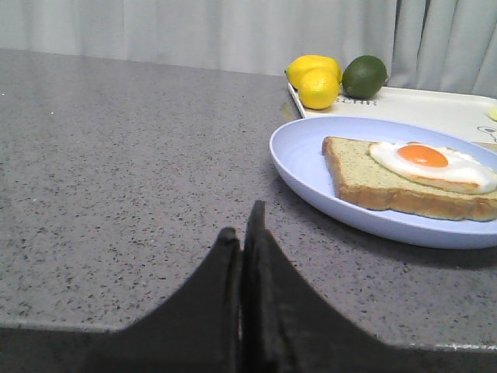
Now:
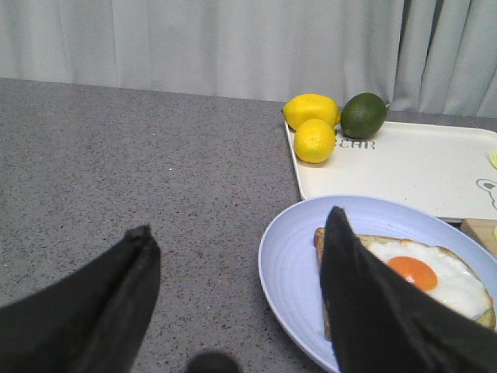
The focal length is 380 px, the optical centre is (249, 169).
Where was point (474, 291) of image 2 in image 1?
[485, 171]
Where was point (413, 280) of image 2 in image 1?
[424, 160]
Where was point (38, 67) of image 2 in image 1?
[48, 39]
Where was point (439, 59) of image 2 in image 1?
[434, 33]
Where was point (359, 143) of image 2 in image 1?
[361, 101]
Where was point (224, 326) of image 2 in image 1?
[236, 200]
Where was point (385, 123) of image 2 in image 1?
[385, 88]
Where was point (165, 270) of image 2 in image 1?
[176, 165]
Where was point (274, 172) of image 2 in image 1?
[279, 115]
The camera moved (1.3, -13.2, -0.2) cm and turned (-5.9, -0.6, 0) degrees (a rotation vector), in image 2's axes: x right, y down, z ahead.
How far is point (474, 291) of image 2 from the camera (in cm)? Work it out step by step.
Match in image 1: (485, 171)
Lens distortion: small
With the camera's turn undone = (485, 171) rotated by (5.9, 0.6, 0) degrees = (492, 132)
Disparity in y = 132 - 291 = -159 px
Pixels from centre = 132 - 169 = -37 px
Depth = (focal length * move down - pixels from centre * move ahead) / disparity = (380 * (-13.2) - (-37) * (-0.2)) / (-159) = (-5016 - 7.4) / (-159) = -5023.4 / (-159) = 31.6 cm
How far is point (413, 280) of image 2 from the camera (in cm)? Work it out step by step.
Match in image 1: (424, 160)
Lens distortion: small
With the camera's turn undone = (424, 160) rotated by (5.9, 0.6, 0) degrees = (430, 120)
Disparity in y = 120 - 280 = -160 px
Pixels from centre = 120 - 169 = -49 px
Depth = (focal length * move down - pixels from centre * move ahead) / disparity = (380 * (-13.2) - (-49) * (-0.2)) / (-160) = (-5016 - 9.8) / (-160) = -5025.8 / (-160) = 31.4 cm
